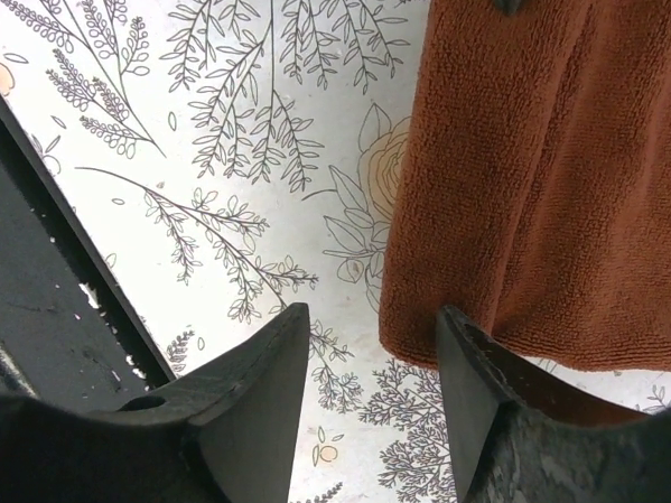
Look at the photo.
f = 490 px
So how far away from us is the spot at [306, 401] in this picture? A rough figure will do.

19 cm.

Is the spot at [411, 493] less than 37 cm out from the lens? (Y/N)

Y.

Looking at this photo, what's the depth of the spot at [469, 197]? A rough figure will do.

14 cm.

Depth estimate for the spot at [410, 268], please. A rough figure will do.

15 cm.

